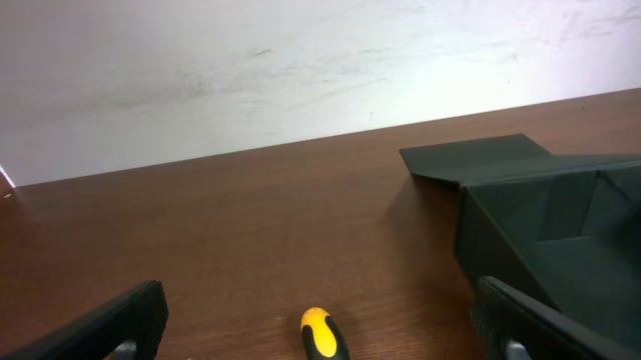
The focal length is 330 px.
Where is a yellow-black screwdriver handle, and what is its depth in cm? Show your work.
Location: (324, 341)
Edge pixels: (302, 340), (338, 331)
Size in pixels = √((338 − 302)² + (340 − 331)²) = 37 px
True size ≈ 2.8 cm
Distance = focal length × true size ÷ size in pixels = 330 × 2.8 ÷ 37 = 25.0 cm
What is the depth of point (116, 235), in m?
0.44
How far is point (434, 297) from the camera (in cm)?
28.9
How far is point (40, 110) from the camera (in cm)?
56.4
